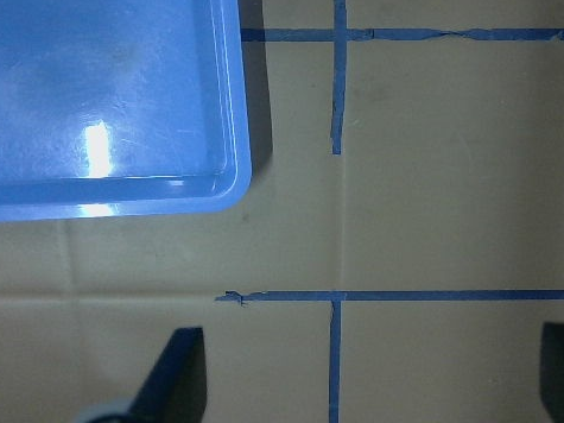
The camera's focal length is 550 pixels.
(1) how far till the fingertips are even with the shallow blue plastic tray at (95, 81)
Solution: 0.307 m
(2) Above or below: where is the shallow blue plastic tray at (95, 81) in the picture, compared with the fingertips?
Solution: above
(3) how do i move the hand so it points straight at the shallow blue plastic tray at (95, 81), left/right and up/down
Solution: 0.207 m left and 0.071 m up
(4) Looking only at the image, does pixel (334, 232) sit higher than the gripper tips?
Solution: yes
